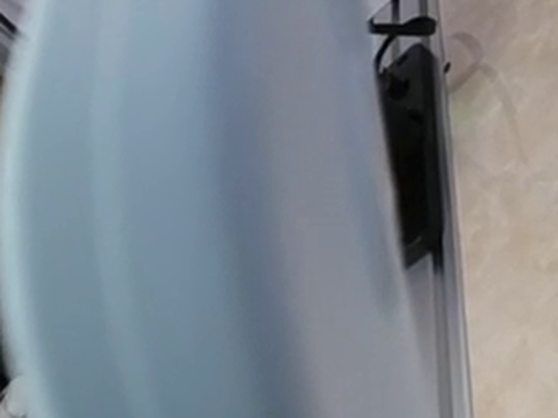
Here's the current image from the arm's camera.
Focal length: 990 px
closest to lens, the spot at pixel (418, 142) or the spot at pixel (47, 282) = spot at pixel (47, 282)
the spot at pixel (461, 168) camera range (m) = 0.539
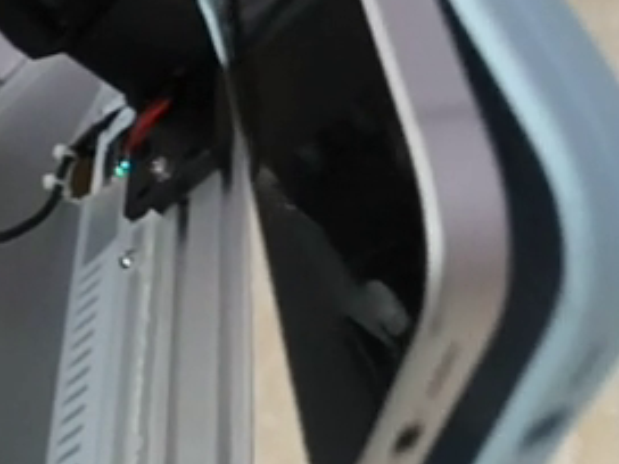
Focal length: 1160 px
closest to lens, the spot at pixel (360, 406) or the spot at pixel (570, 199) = spot at pixel (570, 199)
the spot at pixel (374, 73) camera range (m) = 0.118
